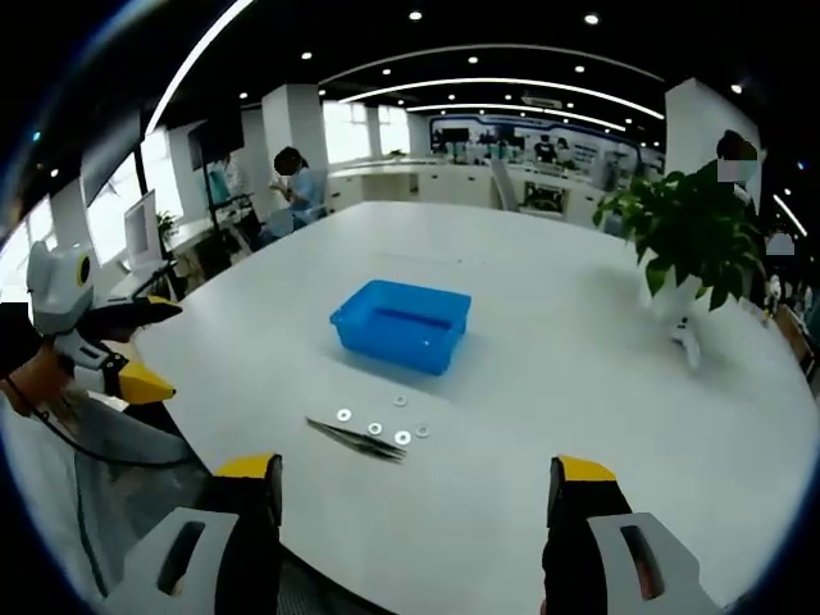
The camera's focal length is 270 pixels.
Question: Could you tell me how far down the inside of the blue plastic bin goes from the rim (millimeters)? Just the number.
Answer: 49

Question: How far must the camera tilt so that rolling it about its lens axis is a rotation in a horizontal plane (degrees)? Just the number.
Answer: 56

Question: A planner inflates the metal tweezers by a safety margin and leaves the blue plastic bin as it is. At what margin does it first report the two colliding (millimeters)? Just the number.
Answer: 103

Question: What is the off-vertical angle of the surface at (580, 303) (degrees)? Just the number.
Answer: 90

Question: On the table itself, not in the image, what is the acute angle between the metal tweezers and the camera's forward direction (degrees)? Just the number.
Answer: 69

